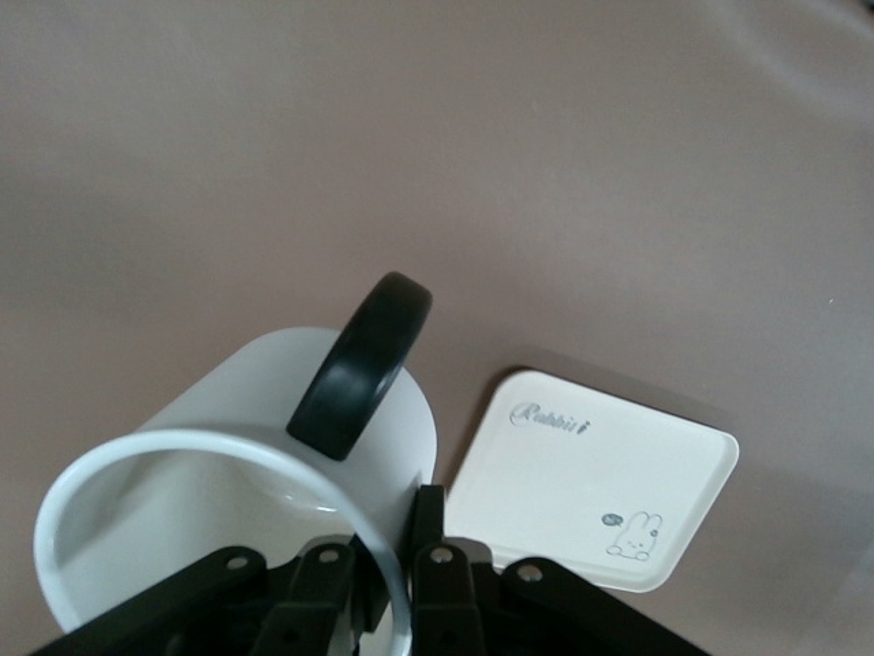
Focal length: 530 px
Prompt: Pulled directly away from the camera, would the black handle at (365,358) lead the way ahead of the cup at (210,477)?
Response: no

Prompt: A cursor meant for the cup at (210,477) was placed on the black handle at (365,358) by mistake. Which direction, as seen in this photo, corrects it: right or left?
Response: left

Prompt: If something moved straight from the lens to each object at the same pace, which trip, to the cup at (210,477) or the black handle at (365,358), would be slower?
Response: the cup

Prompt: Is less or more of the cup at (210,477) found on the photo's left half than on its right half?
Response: more

